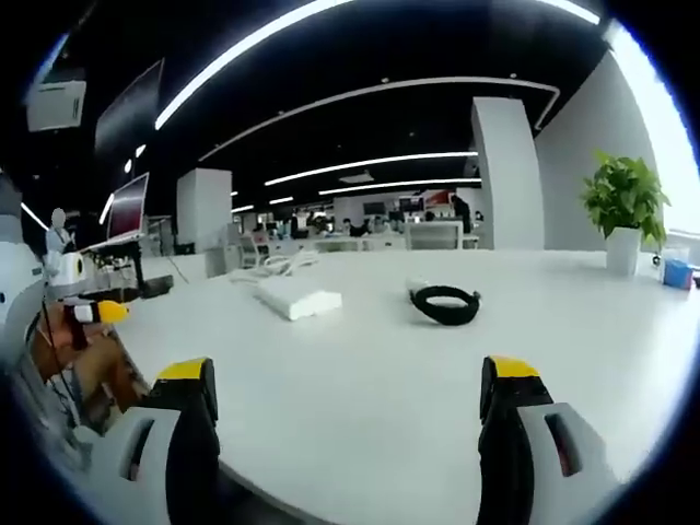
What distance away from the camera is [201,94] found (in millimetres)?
1962

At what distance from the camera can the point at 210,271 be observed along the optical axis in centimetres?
399.4

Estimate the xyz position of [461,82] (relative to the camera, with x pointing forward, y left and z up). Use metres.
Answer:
(1.942, -1.390, 2.209)

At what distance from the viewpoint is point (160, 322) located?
0.962ft

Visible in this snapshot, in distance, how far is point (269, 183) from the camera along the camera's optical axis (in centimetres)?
508.9

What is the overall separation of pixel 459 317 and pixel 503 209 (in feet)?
8.992

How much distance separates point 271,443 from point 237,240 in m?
4.102

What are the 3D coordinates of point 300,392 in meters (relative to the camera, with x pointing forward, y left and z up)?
(0.164, 0.039, -0.106)

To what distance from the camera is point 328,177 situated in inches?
198.91

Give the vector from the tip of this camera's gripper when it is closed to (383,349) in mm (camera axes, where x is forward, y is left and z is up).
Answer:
(110, -27, -41)

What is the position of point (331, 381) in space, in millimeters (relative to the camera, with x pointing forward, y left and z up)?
(181, 14, -104)

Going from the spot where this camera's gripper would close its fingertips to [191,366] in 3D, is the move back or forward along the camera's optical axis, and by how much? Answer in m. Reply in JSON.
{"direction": "back", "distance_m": 0.050}

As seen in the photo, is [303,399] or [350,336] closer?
[303,399]

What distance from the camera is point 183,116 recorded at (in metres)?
2.266

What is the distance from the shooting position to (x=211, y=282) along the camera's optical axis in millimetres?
678

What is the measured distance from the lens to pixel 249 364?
7.99 inches

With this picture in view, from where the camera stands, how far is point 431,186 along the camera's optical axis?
4.996 metres

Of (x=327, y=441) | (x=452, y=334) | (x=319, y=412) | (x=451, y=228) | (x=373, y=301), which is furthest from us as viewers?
(x=451, y=228)

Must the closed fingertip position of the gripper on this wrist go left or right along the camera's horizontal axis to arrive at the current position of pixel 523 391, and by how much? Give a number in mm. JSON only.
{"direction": "right", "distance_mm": 60}

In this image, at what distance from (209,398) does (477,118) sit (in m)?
3.462

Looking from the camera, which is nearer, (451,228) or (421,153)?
(451,228)

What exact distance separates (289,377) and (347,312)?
19.2 cm

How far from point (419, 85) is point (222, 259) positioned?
449.7 cm

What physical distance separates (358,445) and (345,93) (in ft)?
10.868

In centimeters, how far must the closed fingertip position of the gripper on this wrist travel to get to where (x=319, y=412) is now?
6.2

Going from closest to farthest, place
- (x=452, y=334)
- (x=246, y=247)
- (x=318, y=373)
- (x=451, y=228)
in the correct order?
(x=318, y=373), (x=452, y=334), (x=451, y=228), (x=246, y=247)

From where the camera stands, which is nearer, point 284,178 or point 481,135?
point 481,135
